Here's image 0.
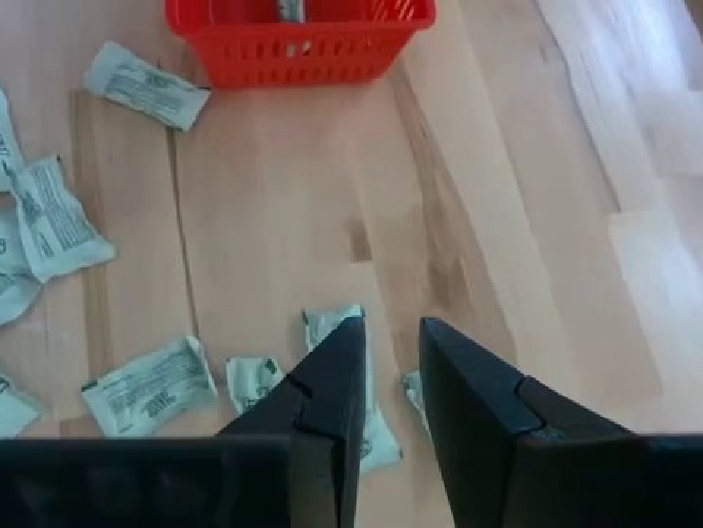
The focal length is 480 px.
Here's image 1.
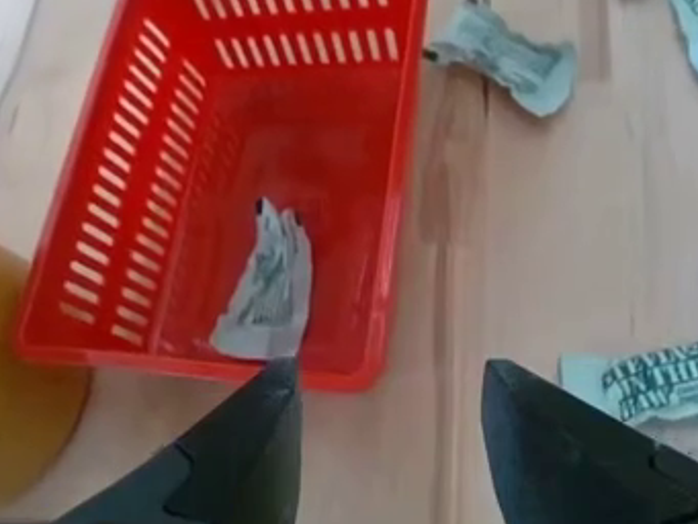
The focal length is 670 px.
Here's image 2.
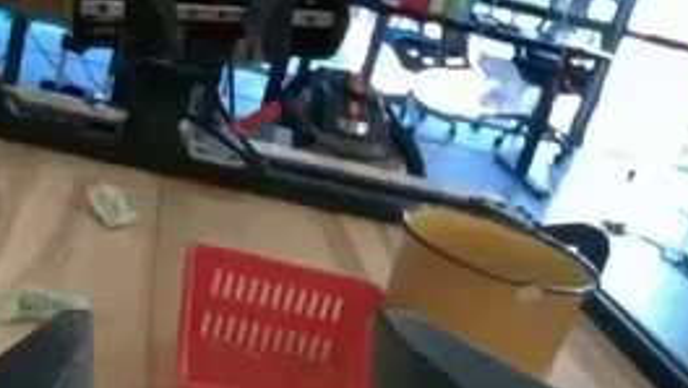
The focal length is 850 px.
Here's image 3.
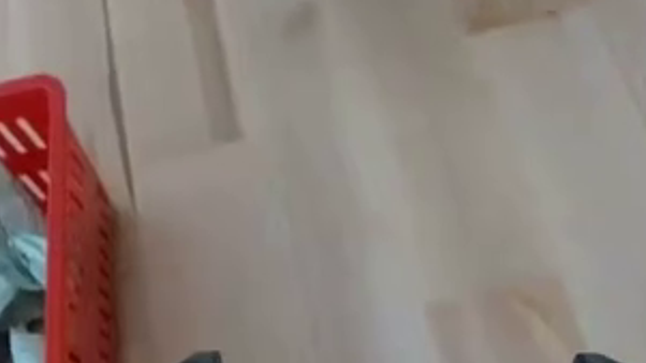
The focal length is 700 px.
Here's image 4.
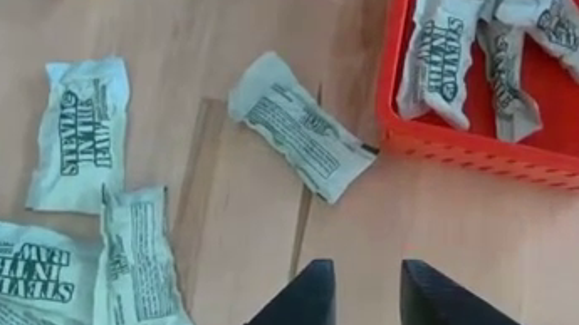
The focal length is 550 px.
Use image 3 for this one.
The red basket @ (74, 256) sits 19.6 cm from the camera.
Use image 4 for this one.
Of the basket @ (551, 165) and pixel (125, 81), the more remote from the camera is pixel (125, 81).
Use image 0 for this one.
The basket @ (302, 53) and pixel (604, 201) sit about 17.8 cm from each other.
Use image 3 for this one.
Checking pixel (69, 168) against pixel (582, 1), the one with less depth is pixel (69, 168).
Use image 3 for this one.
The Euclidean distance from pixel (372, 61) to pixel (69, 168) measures 11.4 cm.
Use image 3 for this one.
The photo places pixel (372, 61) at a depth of 25.9 cm.
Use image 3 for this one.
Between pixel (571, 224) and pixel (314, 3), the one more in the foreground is pixel (571, 224).
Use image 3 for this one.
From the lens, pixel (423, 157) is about 23.8 cm away.
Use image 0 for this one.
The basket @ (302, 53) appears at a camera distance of 21.6 cm.
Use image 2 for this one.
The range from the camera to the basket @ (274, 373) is 46.9 cm.
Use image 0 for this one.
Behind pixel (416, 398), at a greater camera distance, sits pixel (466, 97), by 5.0 cm.
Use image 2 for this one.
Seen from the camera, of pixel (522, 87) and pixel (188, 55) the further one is pixel (522, 87).
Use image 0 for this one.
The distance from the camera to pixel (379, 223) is 23.7 cm.
